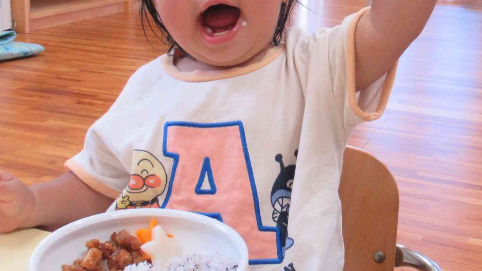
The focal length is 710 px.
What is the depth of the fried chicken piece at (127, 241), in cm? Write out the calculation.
Endpoints: (112, 233), (139, 249)
Physical span ≈ 2.1 cm
Apparent span = √((139 − 112)² + (249 − 233)²) = 31 px
Depth = focal length × physical span ÷ apparent span = 710 × 2.1 ÷ 31 = 48.1 cm
